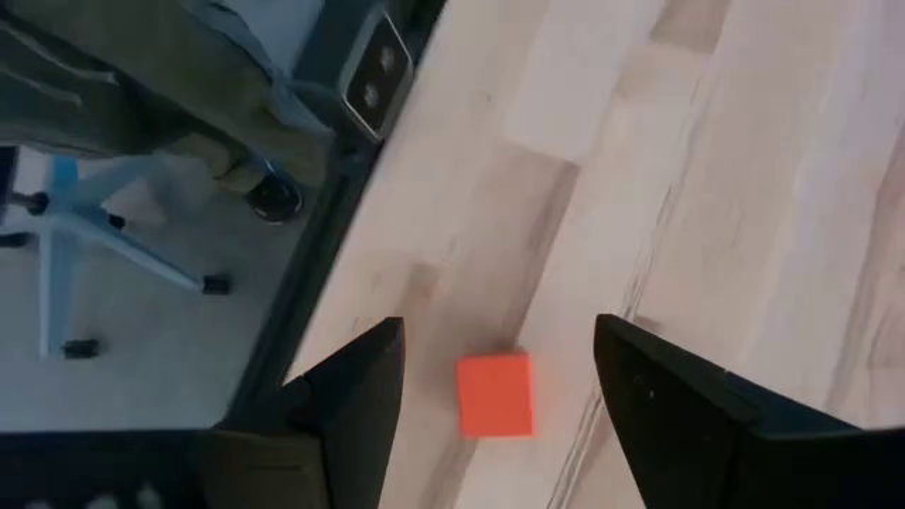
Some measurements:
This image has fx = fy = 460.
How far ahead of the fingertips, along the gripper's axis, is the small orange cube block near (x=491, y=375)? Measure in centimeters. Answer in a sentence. Counting only the direction the gripper points, the small orange cube block near (x=491, y=375) is ahead of the jaw tips by 5.4 cm.
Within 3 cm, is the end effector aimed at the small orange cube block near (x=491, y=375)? no
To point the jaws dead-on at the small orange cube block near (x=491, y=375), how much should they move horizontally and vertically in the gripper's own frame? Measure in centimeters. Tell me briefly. The gripper should go 0.1 cm right and 5.0 cm down.
